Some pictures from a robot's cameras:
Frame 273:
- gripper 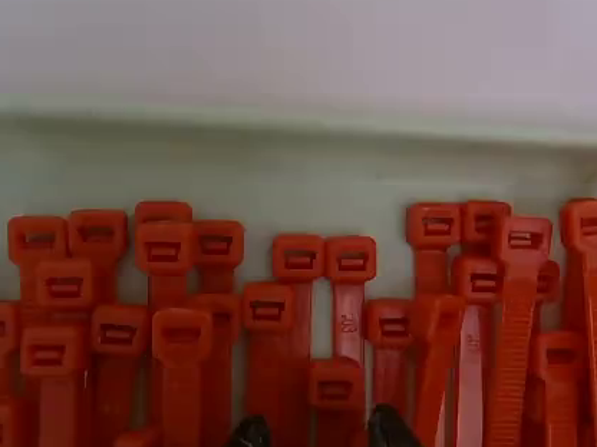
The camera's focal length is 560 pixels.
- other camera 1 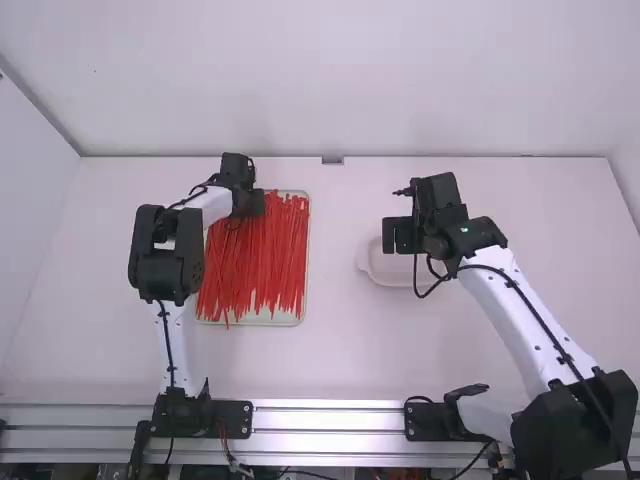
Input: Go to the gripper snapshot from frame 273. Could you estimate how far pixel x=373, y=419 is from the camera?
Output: The depth at pixel x=373, y=419 is 9.1 cm.
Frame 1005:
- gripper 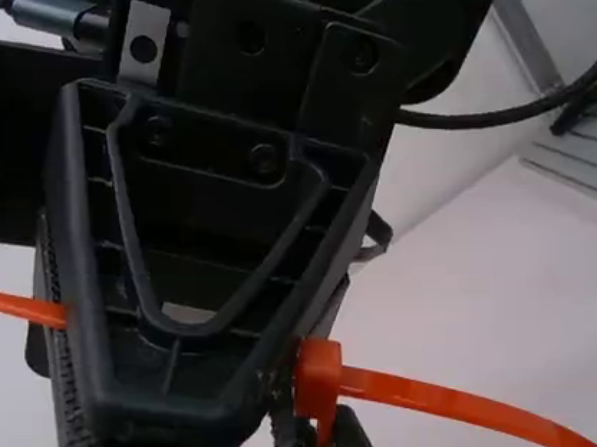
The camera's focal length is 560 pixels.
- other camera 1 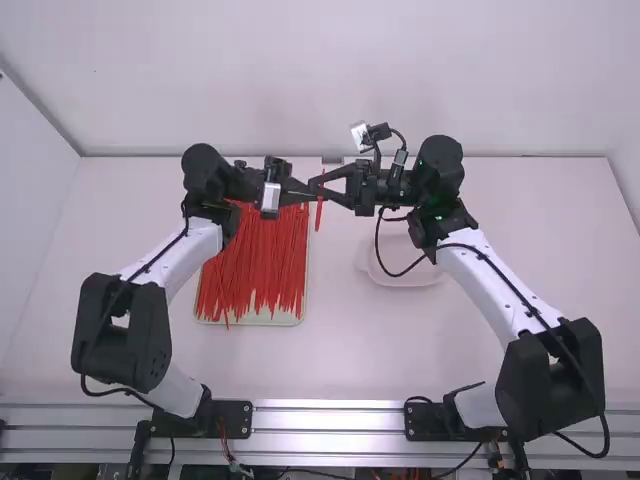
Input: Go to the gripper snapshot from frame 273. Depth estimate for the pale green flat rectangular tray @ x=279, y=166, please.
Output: The pale green flat rectangular tray @ x=279, y=166 sits 10.5 cm from the camera.
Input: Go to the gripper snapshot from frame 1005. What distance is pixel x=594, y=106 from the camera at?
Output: Looking through the camera, pixel x=594, y=106 is about 80.3 cm away.
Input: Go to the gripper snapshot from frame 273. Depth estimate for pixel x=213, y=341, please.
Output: Along the camera's viewing axis, pixel x=213, y=341 is 9.7 cm out.
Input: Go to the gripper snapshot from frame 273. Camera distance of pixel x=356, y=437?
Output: Pixel x=356, y=437 lies at roughly 9.9 cm from the camera.
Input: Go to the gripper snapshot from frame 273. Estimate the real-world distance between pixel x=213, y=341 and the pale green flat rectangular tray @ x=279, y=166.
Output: Between pixel x=213, y=341 and the pale green flat rectangular tray @ x=279, y=166, the distance is 3.4 cm.
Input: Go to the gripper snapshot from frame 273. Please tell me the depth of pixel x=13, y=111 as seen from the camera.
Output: Along the camera's viewing axis, pixel x=13, y=111 is 9.9 cm out.
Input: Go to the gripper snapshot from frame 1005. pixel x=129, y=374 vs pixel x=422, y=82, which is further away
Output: Between pixel x=129, y=374 and pixel x=422, y=82, the greater distance from the camera belongs to pixel x=422, y=82.
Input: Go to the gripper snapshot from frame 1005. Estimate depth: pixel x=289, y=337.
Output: The depth of pixel x=289, y=337 is 7.0 cm.
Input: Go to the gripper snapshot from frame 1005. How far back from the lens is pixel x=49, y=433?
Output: From the lens, pixel x=49, y=433 is about 64.4 cm away.
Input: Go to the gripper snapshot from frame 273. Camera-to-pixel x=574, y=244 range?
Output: Pixel x=574, y=244 appears at a camera distance of 9.4 cm.
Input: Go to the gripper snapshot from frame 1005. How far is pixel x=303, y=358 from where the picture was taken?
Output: The z-distance from the camera to pixel x=303, y=358 is 7.7 cm.
